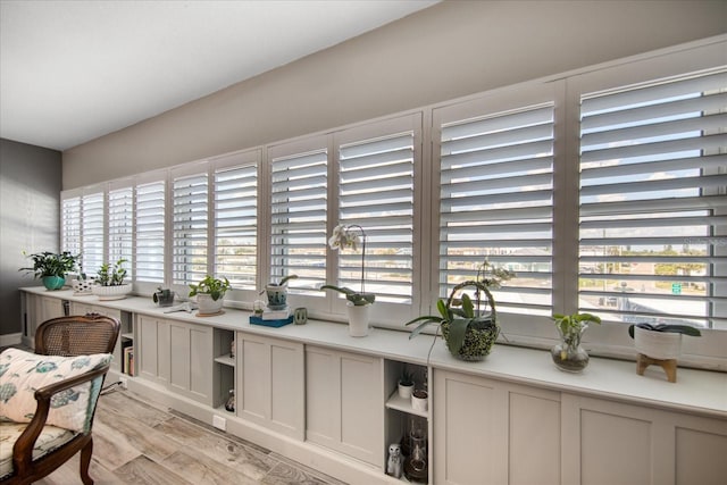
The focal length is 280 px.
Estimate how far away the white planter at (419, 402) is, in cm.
144.8
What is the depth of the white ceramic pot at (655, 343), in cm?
112.5
